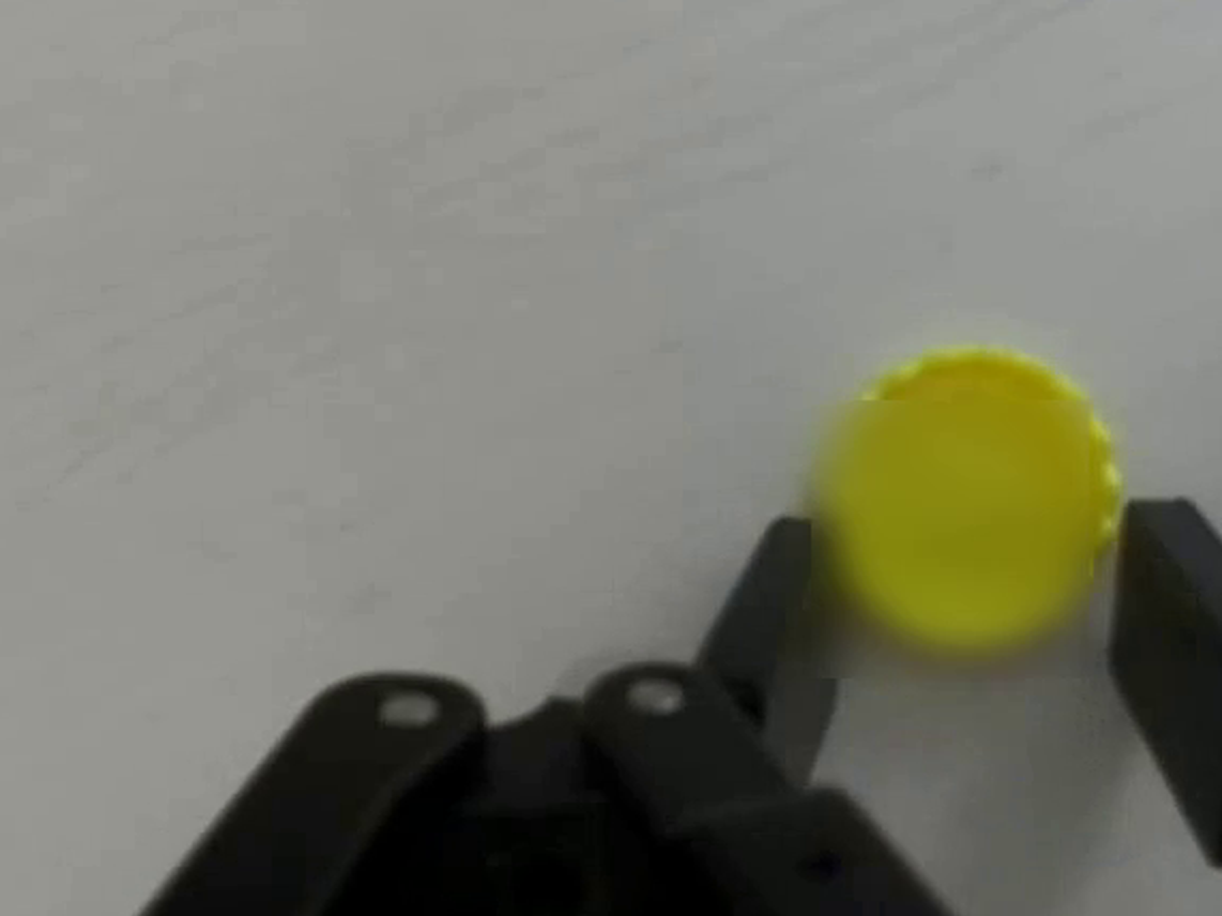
- To pick up the yellow chip, how wide is it across?
- My estimate is 3.1 cm.
